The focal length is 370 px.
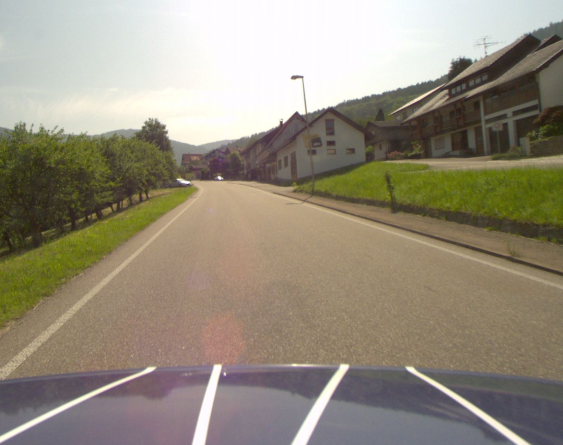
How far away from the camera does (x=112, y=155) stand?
81.4 feet

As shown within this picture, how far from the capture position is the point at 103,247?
28.4 feet

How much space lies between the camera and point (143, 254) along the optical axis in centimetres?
811

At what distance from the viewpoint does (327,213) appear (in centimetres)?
1617

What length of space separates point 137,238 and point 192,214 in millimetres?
6255

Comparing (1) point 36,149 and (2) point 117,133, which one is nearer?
(1) point 36,149

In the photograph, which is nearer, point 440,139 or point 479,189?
point 479,189

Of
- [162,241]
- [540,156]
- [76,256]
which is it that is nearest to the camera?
[76,256]

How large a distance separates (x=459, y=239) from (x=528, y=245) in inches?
51.0

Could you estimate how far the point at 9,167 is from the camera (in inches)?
483

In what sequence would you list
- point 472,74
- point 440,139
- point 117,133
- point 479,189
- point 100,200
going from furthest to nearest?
1. point 440,139
2. point 472,74
3. point 117,133
4. point 100,200
5. point 479,189

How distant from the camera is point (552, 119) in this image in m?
30.1

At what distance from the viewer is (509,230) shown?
9.06 metres

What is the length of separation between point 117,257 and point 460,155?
143ft

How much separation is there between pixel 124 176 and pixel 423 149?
41.8 meters

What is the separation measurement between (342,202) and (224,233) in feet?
32.4

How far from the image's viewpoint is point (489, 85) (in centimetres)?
3881

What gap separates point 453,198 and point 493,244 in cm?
363

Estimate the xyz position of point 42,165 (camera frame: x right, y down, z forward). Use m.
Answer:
(-9.58, -2.23, 13.42)

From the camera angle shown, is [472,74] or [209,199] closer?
[209,199]

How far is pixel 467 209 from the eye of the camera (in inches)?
432

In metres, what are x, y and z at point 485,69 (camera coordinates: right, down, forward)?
(20.17, -15.64, 40.56)

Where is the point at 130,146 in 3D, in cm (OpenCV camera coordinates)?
(-1233, -610, 2820)
